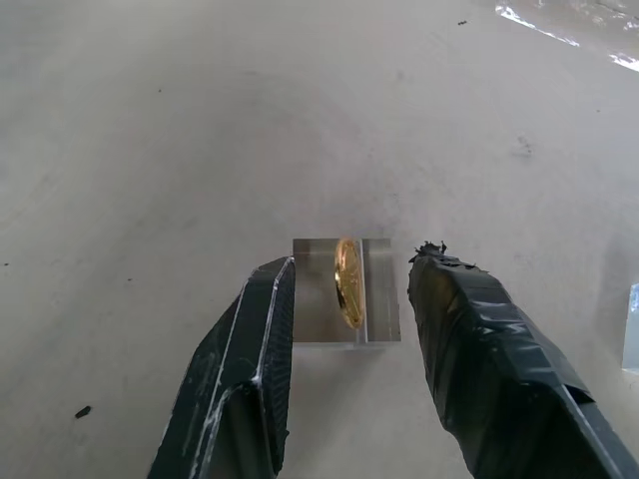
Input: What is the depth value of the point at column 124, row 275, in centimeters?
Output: About 11.9 cm.
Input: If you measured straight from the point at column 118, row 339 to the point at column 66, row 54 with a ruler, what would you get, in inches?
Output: 4.6 in
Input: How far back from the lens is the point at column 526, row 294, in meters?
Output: Approximately 0.124 m.
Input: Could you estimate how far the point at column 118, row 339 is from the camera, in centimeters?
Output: Roughly 11.1 cm.
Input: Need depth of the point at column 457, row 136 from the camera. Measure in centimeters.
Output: Depth: 14.8 cm.
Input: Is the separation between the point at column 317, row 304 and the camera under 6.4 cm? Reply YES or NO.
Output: NO
